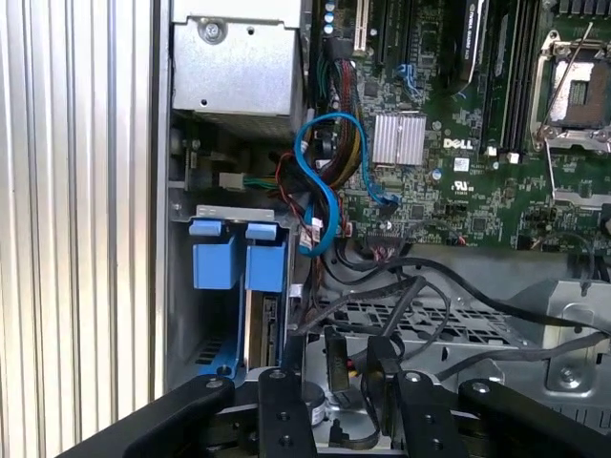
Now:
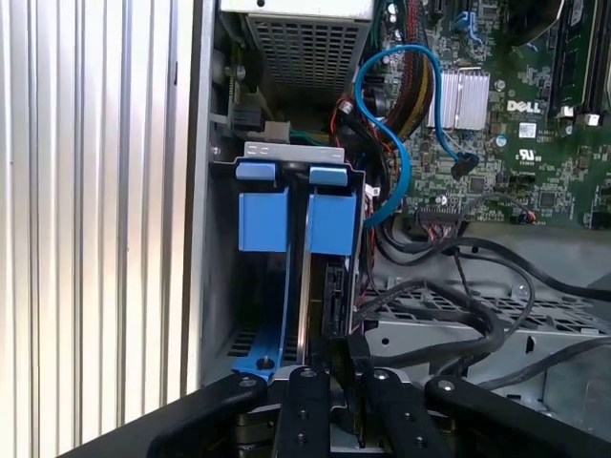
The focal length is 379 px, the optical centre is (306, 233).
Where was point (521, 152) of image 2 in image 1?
[456, 183]
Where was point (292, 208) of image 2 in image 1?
[239, 251]
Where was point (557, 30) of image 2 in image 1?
[486, 77]
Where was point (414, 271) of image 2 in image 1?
[364, 286]
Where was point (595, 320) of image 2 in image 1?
[508, 330]
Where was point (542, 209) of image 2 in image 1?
[475, 232]
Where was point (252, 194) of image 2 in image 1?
[203, 245]
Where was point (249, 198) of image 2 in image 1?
[201, 249]
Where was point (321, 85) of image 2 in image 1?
[273, 136]
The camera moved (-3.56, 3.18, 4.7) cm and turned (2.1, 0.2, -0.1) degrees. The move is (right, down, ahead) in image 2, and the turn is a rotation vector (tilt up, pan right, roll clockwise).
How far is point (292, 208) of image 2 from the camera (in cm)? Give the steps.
Same point in image 1: (239, 251)
Lens distortion: small
Corrected for the turn = (239, 251) rotated by (-2.1, -0.2, 0.1) degrees = (237, 265)
Disparity in y = 265 - 208 = 57 px
Pixels from centre = 265 - 233 = 32 px
Depth = (focal length * move down - pixels from centre * move ahead) / disparity = (379 * 3.18 - 32 * 4.7) / 57 = (1205.22 - 150.4) / 57 = 1054.82 / 57 = 18.5 cm
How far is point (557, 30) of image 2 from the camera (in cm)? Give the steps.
Same point in image 1: (486, 77)
Lens distortion: small
Corrected for the turn = (486, 77) rotated by (-2.1, -0.2, 0.1) degrees = (482, 94)
Disparity in x = 482 - 557 = -75 px
Pixels from centre = 482 - 306 = 176 px
Depth = (focal length * move right - pixels from centre * move ahead) / disparity = (379 * (-3.56) - 176 * 4.7) / (-75) = (-1349.24 - 827.2) / (-75) = -2176.44 / (-75) = 29.0 cm
